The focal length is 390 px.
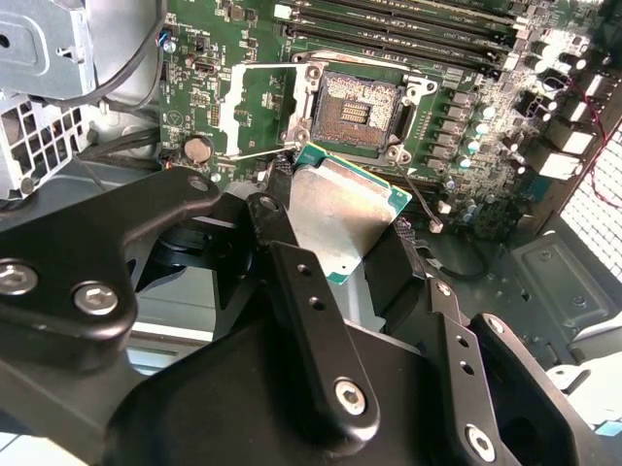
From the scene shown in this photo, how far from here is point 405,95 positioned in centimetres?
27.2

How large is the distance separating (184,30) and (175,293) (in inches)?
6.79

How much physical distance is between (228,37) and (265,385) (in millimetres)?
248

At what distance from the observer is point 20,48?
0.185 metres

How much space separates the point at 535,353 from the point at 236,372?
233mm

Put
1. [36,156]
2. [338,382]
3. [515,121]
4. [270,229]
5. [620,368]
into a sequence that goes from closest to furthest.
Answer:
[338,382], [270,229], [620,368], [36,156], [515,121]

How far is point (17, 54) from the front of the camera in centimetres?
18.6

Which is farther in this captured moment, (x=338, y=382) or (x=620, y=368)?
(x=620, y=368)

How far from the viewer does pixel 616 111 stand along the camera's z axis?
0.816ft

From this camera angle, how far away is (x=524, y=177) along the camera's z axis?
1.007ft

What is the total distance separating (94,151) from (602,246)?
373 mm

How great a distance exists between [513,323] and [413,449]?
0.232 meters

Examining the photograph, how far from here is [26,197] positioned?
26.6 centimetres

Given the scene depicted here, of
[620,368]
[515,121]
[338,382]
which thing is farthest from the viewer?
[515,121]

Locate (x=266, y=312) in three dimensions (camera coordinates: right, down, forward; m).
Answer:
(-0.010, 0.019, 0.088)

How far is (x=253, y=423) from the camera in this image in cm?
6.1

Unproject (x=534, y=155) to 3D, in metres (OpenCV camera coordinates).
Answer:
(0.168, -0.056, 0.285)

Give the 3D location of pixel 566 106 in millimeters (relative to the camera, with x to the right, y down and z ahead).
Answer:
(179, -87, 266)

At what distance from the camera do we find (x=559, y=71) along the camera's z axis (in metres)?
0.258

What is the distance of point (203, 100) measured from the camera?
280mm

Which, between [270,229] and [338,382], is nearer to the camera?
[338,382]

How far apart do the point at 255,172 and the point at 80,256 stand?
0.812 ft

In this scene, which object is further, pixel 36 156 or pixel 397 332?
pixel 36 156
